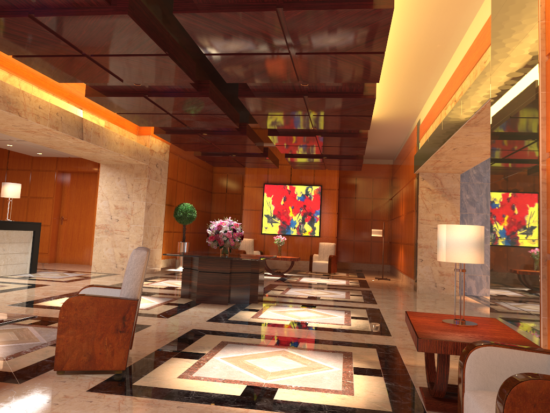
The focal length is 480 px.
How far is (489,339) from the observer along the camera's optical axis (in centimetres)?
304

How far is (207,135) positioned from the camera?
10759 millimetres

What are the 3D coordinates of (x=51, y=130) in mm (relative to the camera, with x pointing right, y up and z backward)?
(-3865, 986, -8242)

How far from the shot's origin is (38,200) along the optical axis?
13.9 meters

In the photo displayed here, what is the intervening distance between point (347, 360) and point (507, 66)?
324 cm

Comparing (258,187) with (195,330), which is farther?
(258,187)

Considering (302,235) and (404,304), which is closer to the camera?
(404,304)

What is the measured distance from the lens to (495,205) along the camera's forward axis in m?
4.91

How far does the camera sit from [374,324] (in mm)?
6400

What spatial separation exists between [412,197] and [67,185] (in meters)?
9.87

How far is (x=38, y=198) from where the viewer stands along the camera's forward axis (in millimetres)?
13884

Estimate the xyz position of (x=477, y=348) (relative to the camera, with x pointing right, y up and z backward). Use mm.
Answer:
(1092, -870, -2569)

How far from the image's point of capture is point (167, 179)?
1424 cm

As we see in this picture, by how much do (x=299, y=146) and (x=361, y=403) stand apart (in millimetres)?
8564

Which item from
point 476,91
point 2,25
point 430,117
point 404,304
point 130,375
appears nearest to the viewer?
point 130,375

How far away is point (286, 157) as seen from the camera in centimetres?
1328

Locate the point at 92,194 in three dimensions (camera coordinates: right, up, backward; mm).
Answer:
(-5383, -220, -14008)

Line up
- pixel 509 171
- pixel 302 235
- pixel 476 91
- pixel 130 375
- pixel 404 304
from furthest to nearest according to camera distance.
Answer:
pixel 302 235
pixel 404 304
pixel 476 91
pixel 509 171
pixel 130 375

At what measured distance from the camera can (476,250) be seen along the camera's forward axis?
11.4 ft

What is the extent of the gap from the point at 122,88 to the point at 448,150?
18.5 feet

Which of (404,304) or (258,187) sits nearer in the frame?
(404,304)

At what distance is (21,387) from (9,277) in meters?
7.39

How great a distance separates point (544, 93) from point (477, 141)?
12.1 feet
